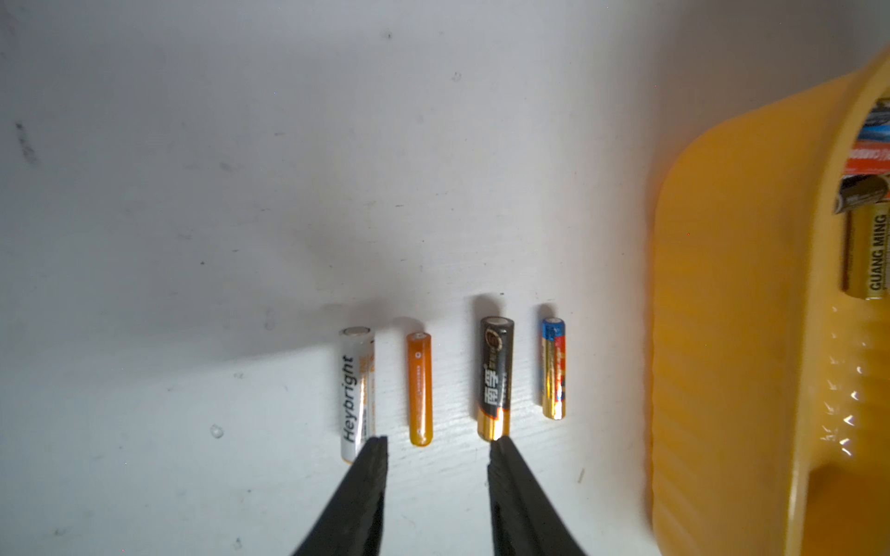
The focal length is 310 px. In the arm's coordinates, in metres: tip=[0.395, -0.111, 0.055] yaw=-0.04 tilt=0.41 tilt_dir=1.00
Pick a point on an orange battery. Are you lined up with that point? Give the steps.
Orange battery: at (419, 386)
Spot straight below the gripper: (424, 394)
Gap right in the image ≈ -0.002 m
Gap up in the image ≈ 0.003 m
Image right, in the arm's axes = (cos(yaw), sin(yaw)) = (cos(-0.04), sin(-0.04)) = (0.999, -0.040)
Image up, in the arm's axes = (-sin(yaw), cos(yaw)) = (0.040, 0.999)
Move = gap right × image right + gap up × image up = -0.002 × (0.999, -0.040) + 0.003 × (0.040, 0.999) = (-0.002, 0.003) m
Goal = tip + move = (0.395, -0.111) + (-0.002, 0.003) = (0.393, -0.108) m
Length of the move = √((-0.002)² + 0.003²) = 0.004 m
Lined up (within 0.02 m)? 0.004 < 0.02, so yes
